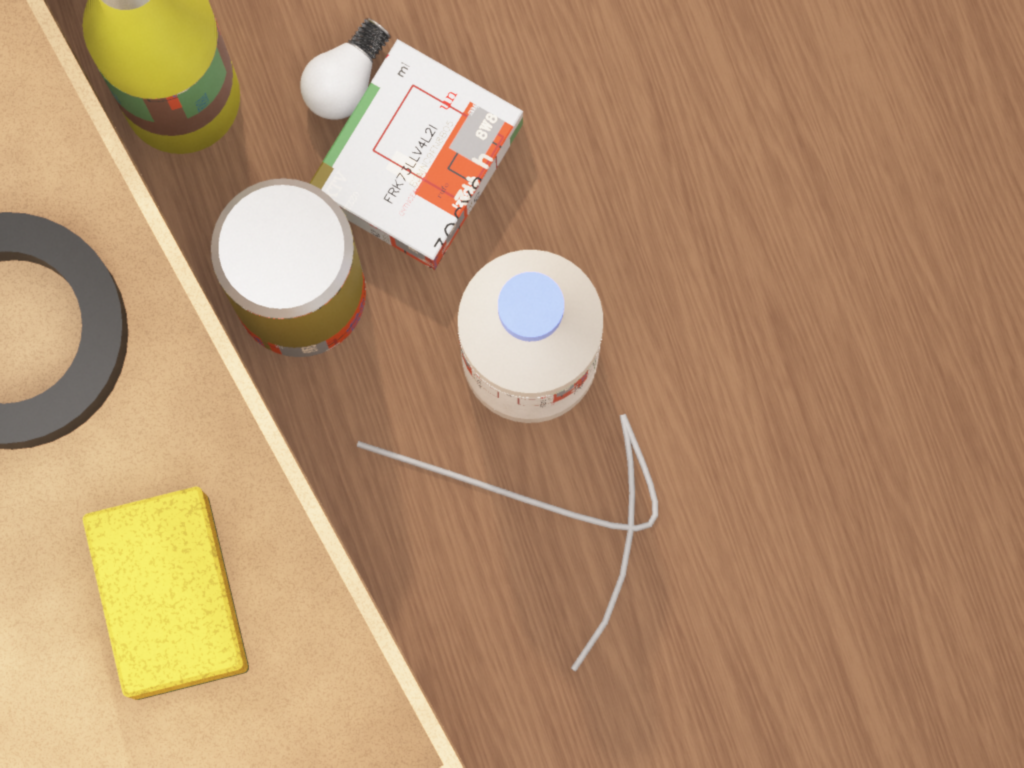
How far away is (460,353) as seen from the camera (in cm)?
149.4

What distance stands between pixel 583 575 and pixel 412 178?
0.21m

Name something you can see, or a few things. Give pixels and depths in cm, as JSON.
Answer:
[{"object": "sponge", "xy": [165, 593], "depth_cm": 143.7}, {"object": "bulb", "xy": [343, 72], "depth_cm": 148.2}]

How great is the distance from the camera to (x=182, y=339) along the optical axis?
1493mm

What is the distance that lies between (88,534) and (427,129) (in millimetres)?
260

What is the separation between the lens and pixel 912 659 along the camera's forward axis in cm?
147.1

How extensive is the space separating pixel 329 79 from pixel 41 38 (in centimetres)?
15.5

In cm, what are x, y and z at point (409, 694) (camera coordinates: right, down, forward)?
(-4.5, 13.5, 130.0)

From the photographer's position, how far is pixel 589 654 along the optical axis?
4.829 ft

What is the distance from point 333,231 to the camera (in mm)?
1379

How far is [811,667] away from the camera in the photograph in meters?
1.47

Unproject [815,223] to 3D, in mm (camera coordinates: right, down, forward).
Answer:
(153, -81, 1504)

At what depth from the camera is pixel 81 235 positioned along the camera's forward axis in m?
1.50

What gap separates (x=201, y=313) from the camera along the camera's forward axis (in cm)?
132.5

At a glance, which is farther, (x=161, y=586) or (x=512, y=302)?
(x=161, y=586)

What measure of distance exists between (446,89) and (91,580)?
0.985ft

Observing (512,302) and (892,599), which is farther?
(892,599)
